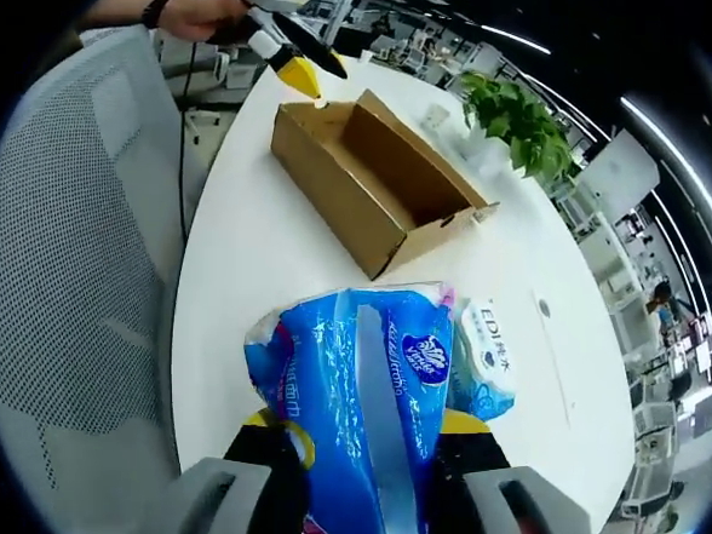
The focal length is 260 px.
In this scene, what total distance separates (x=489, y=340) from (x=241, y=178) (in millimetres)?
377

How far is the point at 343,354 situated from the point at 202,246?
255 mm

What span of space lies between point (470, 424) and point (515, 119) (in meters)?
0.680

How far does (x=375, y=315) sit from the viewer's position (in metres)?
0.084

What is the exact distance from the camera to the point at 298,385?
0.069 metres

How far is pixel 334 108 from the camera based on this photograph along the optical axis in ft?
1.253

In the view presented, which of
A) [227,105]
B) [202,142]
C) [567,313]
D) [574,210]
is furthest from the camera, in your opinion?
[574,210]

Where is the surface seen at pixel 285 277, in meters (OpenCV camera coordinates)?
(-0.076, 0.011, 0.268)

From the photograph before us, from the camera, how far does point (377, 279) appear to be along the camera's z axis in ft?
1.004

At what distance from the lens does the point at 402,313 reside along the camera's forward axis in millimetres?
86

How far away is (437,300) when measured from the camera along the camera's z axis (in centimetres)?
9.6

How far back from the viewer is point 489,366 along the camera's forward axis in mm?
207

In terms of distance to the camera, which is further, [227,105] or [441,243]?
[227,105]

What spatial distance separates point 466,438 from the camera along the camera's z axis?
0.214 feet

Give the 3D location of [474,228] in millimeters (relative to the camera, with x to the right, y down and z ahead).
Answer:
(226, -78, 455)

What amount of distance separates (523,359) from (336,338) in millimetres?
381

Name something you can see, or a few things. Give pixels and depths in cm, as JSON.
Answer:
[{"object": "blue tissue pack", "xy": [361, 413], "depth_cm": 6.6}]

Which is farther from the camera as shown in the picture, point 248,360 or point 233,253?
point 233,253
